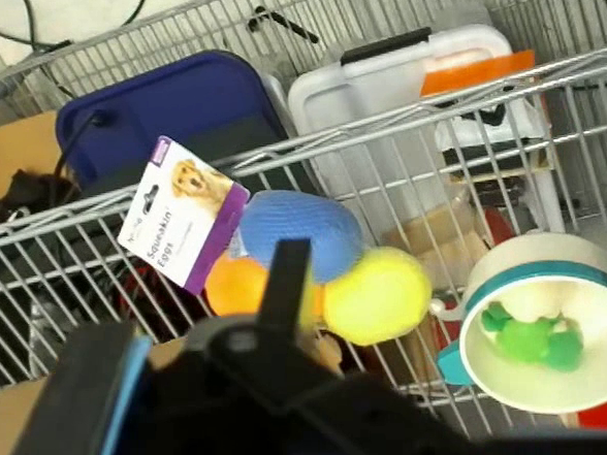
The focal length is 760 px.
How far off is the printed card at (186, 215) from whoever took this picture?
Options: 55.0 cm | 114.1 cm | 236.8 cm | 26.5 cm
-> 55.0 cm
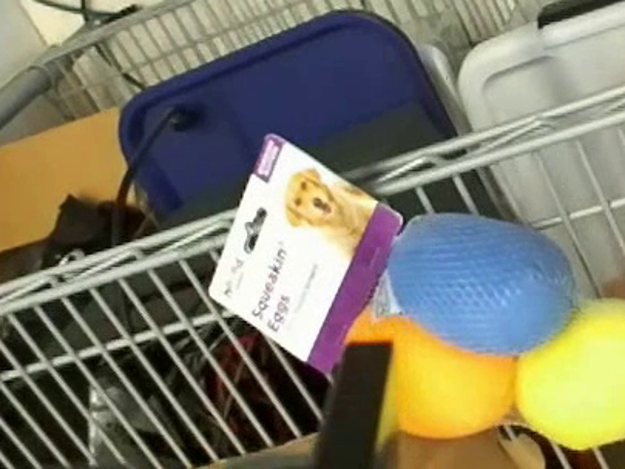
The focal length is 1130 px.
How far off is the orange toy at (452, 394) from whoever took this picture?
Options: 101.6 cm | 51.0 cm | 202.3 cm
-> 51.0 cm
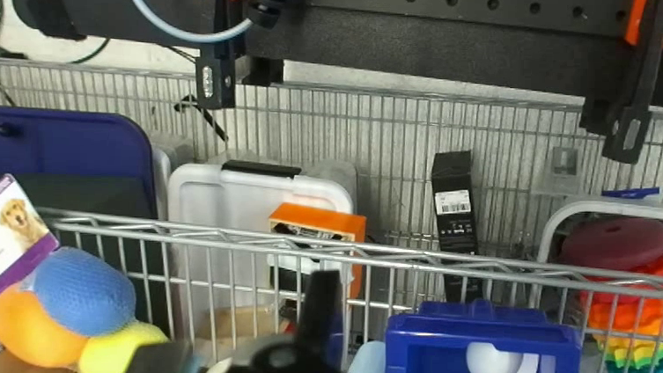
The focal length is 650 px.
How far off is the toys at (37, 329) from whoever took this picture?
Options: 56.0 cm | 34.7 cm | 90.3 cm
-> 56.0 cm
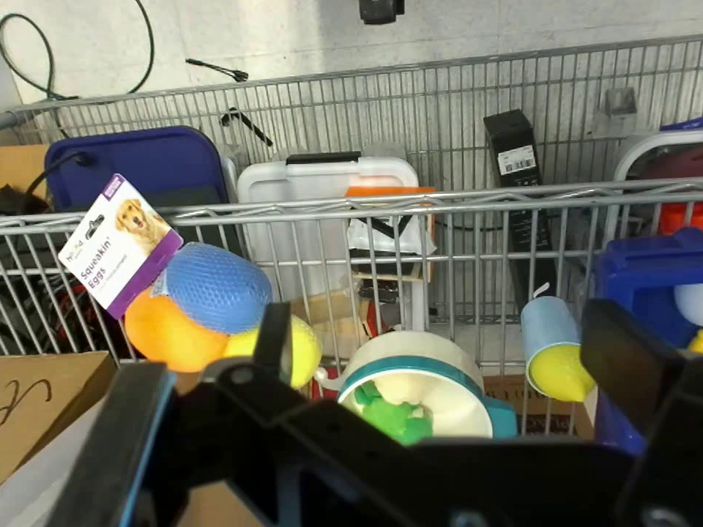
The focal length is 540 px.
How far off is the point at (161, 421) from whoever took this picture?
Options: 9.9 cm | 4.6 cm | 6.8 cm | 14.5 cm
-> 9.9 cm
